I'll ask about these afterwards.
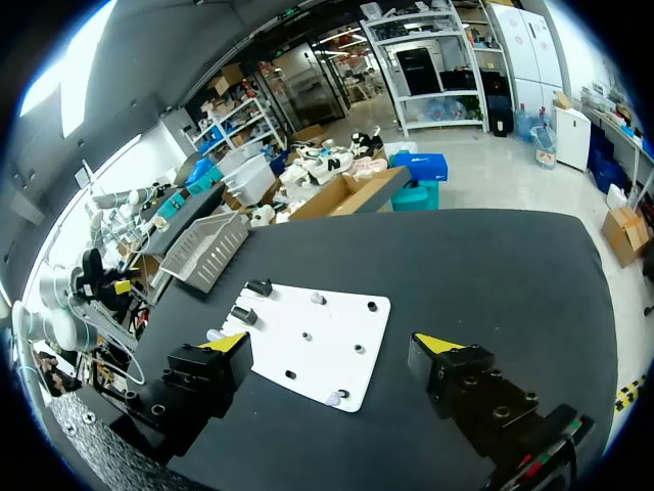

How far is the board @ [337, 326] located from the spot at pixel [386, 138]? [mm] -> About 3086 mm
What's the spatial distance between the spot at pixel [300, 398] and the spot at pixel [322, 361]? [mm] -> About 61 mm
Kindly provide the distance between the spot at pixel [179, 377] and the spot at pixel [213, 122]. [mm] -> About 4812 mm
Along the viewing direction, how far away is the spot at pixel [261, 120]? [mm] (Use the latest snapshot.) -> About 3010 mm
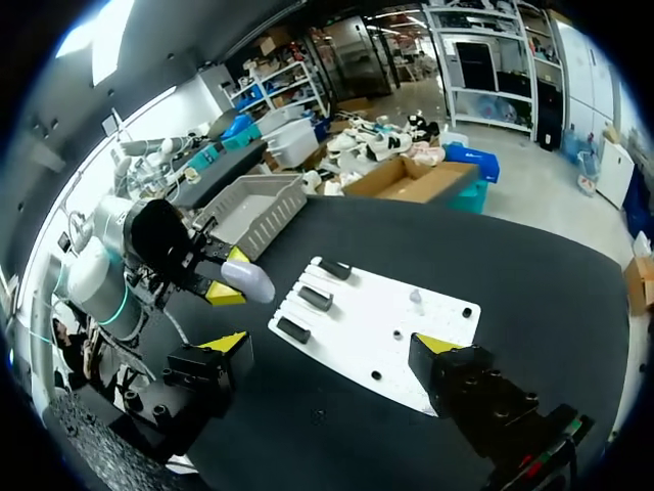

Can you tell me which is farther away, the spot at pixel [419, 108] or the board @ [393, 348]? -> The spot at pixel [419, 108]
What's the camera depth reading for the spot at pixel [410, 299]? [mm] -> About 261 mm
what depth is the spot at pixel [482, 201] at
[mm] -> About 1045 mm
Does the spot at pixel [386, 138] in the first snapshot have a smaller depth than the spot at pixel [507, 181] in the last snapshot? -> No
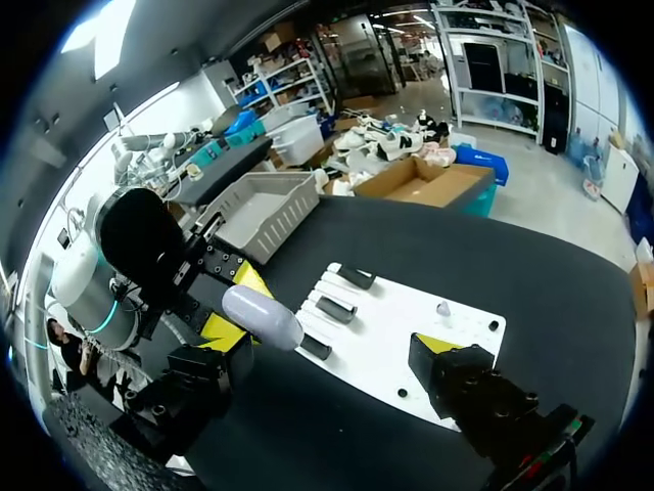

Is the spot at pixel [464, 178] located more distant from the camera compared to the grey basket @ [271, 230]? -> Yes
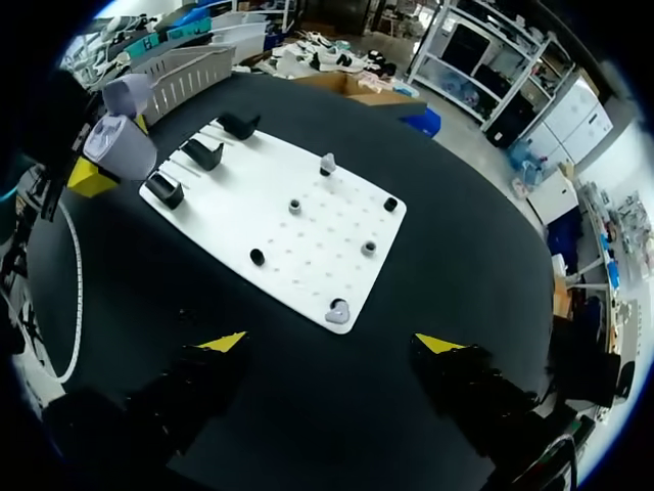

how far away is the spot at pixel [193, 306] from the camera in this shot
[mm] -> About 165 mm
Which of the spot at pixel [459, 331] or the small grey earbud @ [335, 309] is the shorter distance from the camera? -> The small grey earbud @ [335, 309]
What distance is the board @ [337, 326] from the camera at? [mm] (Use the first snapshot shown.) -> About 286 mm
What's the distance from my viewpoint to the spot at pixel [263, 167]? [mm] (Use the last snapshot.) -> About 218 mm
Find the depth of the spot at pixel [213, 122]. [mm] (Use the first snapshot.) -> About 3238 mm
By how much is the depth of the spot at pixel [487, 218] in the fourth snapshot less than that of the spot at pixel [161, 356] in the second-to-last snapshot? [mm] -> 118 mm
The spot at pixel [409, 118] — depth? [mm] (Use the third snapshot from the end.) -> About 1070 mm
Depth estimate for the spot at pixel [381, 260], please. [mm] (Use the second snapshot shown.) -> About 360 mm
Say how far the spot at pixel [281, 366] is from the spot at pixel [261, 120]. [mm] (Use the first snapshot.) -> About 3871 mm
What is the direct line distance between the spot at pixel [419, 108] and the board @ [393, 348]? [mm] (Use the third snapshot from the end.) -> About 3909 mm
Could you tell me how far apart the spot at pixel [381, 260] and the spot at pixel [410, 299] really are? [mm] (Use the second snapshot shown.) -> About 111 mm
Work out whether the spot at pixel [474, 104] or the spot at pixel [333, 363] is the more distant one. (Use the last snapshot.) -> The spot at pixel [474, 104]
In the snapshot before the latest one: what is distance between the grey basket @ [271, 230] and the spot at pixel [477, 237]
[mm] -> About 399 mm
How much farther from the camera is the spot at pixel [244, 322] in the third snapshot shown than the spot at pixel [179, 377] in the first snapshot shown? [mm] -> 63 mm
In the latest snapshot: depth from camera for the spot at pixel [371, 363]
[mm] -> About 175 mm
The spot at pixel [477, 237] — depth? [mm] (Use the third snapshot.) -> About 311 mm
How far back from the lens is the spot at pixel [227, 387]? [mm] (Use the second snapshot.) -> About 68 mm
